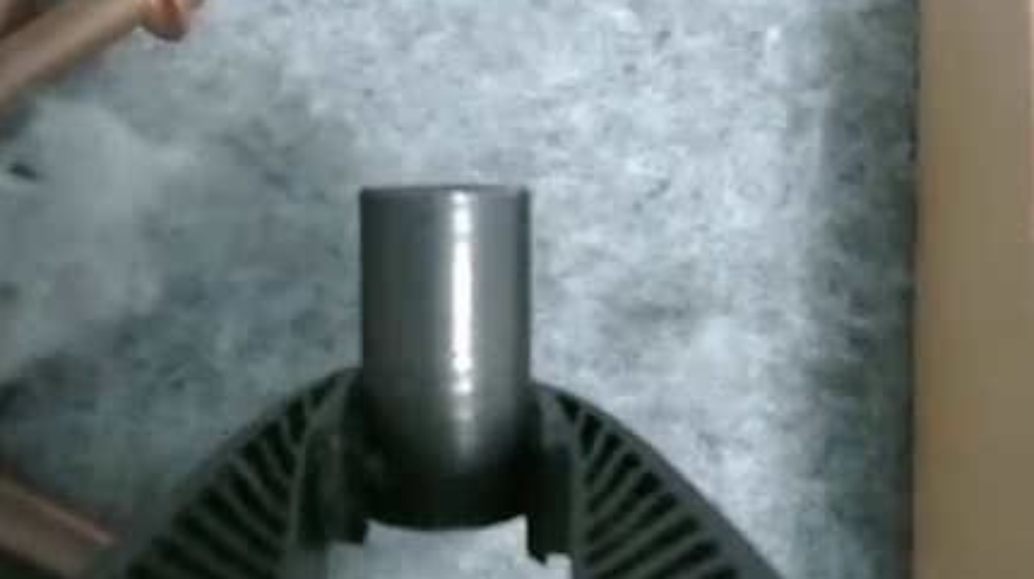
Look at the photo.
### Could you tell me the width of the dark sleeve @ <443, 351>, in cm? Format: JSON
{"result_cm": 1.8}

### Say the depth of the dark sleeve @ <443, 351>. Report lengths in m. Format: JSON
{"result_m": 0.114}

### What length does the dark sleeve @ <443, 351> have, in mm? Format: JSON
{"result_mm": 36}

